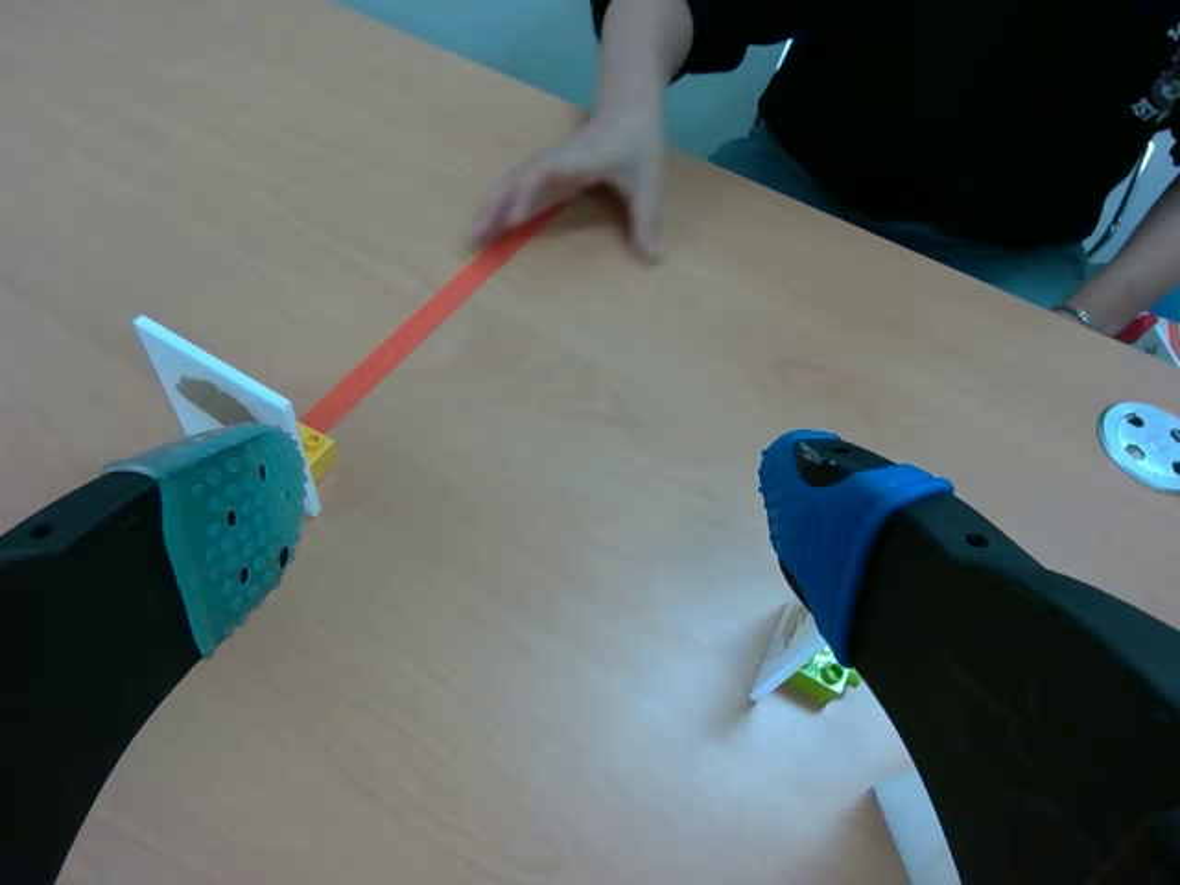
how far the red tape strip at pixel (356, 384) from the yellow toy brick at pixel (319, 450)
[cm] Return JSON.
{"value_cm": 6.6}

